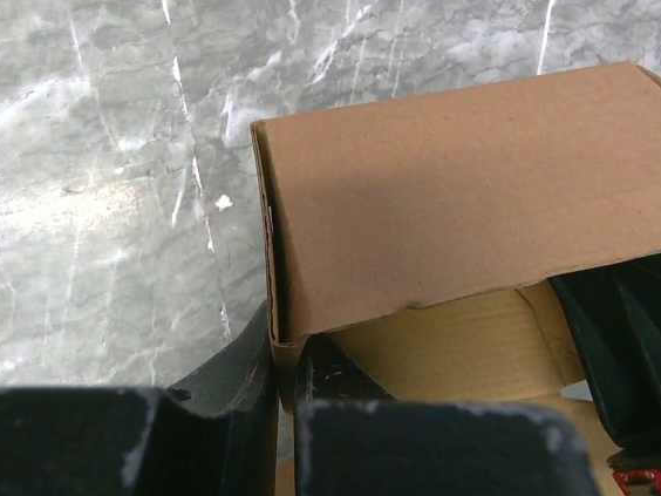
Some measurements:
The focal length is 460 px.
Operator: In this picture, how far from the camera is pixel (106,117)? Give it in cm.
Robot: 17.7 cm
Operator: Does the gap between the lens and pixel (585,232) exceed 20 cm?
Robot: no
Operator: So how far away from us is pixel (320,157) in this picture? Give it in cm.
Robot: 10.9 cm
